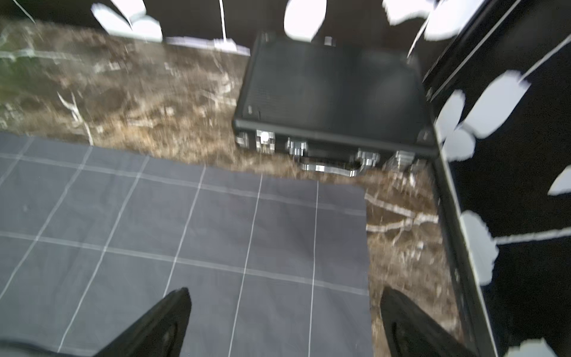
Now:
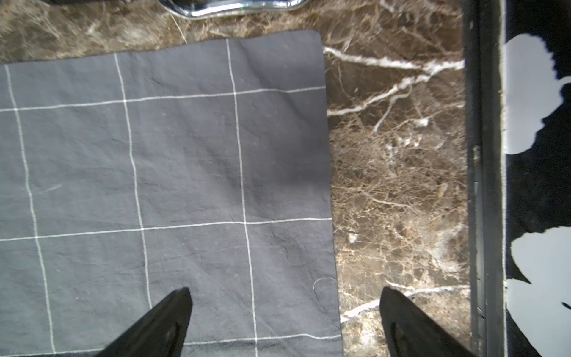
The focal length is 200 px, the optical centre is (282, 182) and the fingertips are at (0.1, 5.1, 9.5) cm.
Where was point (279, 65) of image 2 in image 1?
[341, 198]
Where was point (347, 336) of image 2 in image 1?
out of view
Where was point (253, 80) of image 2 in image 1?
[327, 201]
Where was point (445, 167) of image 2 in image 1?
[437, 277]
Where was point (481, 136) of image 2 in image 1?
[457, 264]
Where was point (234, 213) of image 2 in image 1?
[305, 273]
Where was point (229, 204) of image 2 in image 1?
[303, 267]
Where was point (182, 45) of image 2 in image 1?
[293, 179]
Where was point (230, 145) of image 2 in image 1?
[309, 231]
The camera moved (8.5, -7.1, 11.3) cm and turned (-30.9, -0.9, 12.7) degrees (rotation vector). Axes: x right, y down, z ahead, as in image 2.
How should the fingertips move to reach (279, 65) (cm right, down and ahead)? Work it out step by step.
Same point in image 1: (341, 198)
Lens distortion: small
Corrected for the turn = (341, 198) rotated by (30.9, 0.9, -12.7) degrees = (342, 67)
Disparity in x = 342 - 279 = 63 px
Pixels from centre = 342 - 282 = 60 px
Depth = (focal length * move right - pixels from centre * move ahead) / disparity = (200 * 8.5 - 60 * 11.3) / 63 = (1700 - 678) / 63 = 1022 / 63 = 16.2 cm
Right of the camera ≈ -0.2 cm
Down from the camera ≈ -8.8 cm
Offset = (right, down, depth) - fingertips = (-0.2, -8.8, 16.2) - (0.1, 5.1, 9.5) = (-0.3, -13.9, 6.7) cm
Between the fingers? no
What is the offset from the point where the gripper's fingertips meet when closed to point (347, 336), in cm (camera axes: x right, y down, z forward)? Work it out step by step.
Same point in image 1: out of view, so can't triangulate
Estimated depth ≈ 17.8 cm
Right of the camera ≈ 5.8 cm
Down from the camera ≈ 12.8 cm
Offset = (right, down, depth) - fingertips = (5.8, 12.8, 17.8) - (0.1, 5.1, 9.5) = (5.7, 7.7, 8.3) cm
Between the fingers? no
